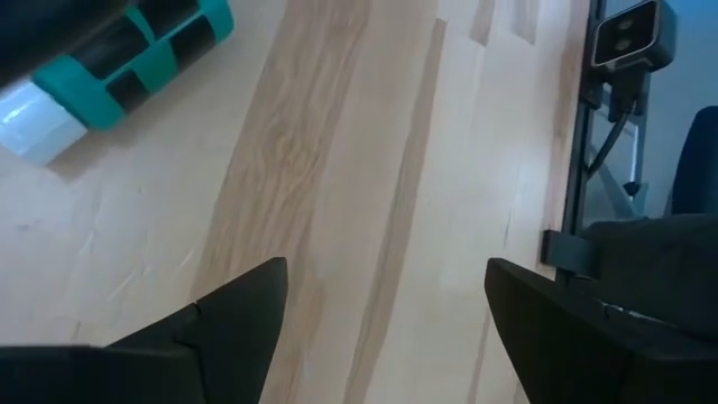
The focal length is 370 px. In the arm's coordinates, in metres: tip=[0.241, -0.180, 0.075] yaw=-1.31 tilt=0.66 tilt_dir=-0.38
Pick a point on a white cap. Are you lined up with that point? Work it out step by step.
White cap: at (40, 129)
Where the gripper would land if it went straight down: (310, 268)
Error right in the picture ≈ -0.108 m
Error up in the picture ≈ 0.049 m
Picture right, in the arm's axes = (cos(yaw), sin(yaw)) = (cos(-1.31), sin(-1.31)) = (0.258, -0.966)
Picture up, in the arm's axes = (-sin(yaw), cos(yaw)) = (0.966, 0.258)
Move = error right × picture right + error up × picture up = -0.108 × (0.258, -0.966) + 0.049 × (0.966, 0.258) = (0.019, 0.117) m
Goal = tip + move = (0.241, -0.180) + (0.019, 0.117) = (0.260, -0.063) m
Length of the move = √(0.019² + 0.117²) = 0.119 m
Lined up (within 0.02 m)? 0.119 ≥ 0.02, so no
